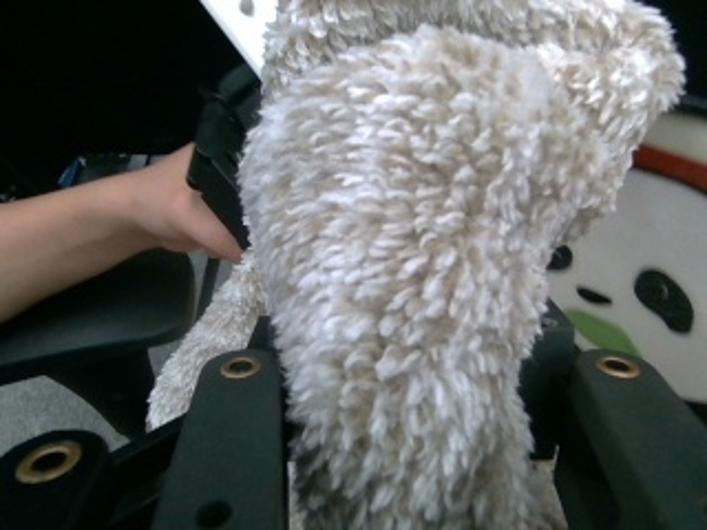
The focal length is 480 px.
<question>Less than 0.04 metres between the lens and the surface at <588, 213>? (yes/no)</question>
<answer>no</answer>
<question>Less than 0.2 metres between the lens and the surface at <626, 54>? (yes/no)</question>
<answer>yes</answer>
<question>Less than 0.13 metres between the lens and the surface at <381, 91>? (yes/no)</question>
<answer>yes</answer>
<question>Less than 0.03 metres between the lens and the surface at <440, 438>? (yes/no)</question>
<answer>no</answer>
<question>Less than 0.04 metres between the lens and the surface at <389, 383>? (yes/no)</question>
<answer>no</answer>
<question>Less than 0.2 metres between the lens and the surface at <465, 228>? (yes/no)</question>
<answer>yes</answer>
